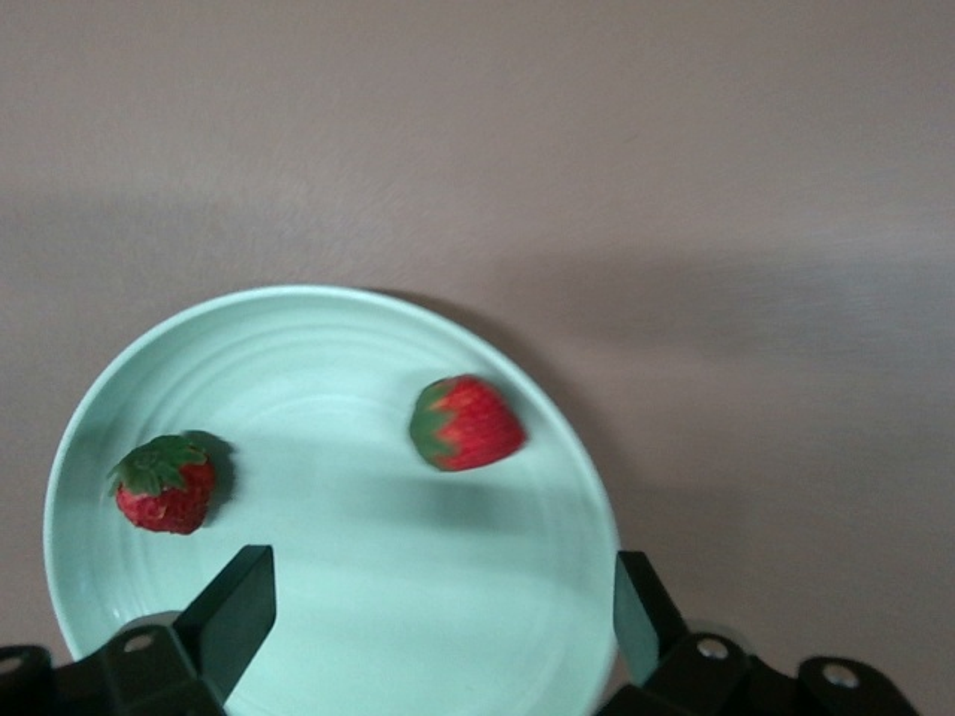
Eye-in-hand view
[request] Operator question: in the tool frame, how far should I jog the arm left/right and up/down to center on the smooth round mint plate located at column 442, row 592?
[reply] Left by 0.004 m, then down by 0.025 m.
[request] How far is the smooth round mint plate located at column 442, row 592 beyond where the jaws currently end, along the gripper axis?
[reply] About 0.044 m.
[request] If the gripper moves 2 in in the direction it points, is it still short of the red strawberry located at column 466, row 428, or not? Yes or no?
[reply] No.
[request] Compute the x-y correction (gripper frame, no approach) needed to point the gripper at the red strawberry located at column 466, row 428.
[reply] Right by 0.005 m, then up by 0.041 m.
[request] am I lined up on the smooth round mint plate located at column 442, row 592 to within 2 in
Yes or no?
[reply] Yes.
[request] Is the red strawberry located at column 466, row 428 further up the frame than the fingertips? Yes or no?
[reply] Yes.
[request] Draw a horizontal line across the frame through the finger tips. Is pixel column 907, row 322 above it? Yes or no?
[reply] Yes.
